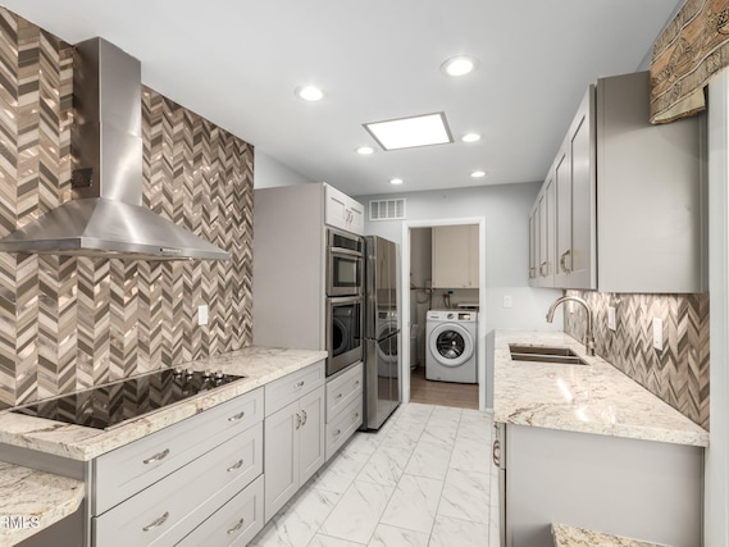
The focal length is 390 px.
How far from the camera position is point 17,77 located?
1.50 meters

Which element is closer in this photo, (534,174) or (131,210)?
(131,210)

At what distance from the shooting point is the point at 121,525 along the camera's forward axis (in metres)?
1.27

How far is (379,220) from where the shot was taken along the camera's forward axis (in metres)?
4.50

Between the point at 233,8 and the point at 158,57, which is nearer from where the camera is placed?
the point at 233,8

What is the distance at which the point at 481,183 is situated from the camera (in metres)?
4.06

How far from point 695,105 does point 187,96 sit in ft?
7.37

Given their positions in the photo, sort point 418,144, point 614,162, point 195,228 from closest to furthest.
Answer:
point 614,162, point 195,228, point 418,144

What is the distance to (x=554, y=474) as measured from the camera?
4.48 ft

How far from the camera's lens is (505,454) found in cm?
143

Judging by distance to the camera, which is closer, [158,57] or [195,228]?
[158,57]

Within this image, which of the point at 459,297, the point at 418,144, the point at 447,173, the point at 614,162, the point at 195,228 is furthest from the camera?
the point at 459,297

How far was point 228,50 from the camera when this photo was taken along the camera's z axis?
171cm

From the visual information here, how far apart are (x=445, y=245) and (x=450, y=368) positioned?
5.71ft

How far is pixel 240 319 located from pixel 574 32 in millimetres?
2489

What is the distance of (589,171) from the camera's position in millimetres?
1369

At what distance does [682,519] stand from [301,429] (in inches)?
72.4

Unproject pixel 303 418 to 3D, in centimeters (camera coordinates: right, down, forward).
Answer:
(-39, 91, 244)

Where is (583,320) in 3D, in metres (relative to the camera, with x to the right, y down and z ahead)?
(1.70, 0.37, 3.05)

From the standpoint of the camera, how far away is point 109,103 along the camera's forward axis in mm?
1680

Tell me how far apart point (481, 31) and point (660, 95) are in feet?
2.35

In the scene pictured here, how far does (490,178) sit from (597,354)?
1.95 m

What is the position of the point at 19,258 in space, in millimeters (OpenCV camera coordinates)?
(-1350, -60, 1502)
